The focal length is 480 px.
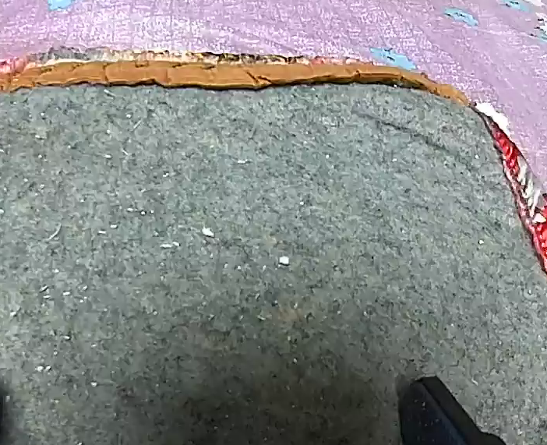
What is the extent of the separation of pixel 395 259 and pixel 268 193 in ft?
0.141

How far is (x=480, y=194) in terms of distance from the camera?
0.159 meters

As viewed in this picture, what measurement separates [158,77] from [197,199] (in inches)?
2.25

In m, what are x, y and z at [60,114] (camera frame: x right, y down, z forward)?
(-0.075, -0.040, 0.157)

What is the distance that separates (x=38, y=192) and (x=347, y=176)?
0.099 metres

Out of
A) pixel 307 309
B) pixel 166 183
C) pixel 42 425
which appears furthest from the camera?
pixel 166 183

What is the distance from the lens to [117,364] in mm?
108

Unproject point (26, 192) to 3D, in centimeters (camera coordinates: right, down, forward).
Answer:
(-7.7, -1.0, 13.6)

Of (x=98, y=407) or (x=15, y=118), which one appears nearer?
(x=98, y=407)

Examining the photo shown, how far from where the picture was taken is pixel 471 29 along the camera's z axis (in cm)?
25.8

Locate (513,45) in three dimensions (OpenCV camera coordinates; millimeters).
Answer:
(150, -108, 254)

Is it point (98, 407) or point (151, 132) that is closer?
point (98, 407)

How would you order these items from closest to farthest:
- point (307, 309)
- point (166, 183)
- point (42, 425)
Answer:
point (42, 425)
point (307, 309)
point (166, 183)

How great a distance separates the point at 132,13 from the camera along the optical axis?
0.671ft

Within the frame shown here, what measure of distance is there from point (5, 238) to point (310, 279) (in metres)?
0.089

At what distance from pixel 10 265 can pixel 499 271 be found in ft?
0.481

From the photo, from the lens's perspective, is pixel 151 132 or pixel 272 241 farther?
pixel 151 132

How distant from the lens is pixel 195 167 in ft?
0.494

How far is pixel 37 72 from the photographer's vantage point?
16.7 cm

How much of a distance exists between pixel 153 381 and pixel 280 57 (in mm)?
132

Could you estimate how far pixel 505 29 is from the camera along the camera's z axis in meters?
0.268

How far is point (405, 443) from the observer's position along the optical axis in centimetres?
10.4

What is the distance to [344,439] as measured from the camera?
0.104 meters
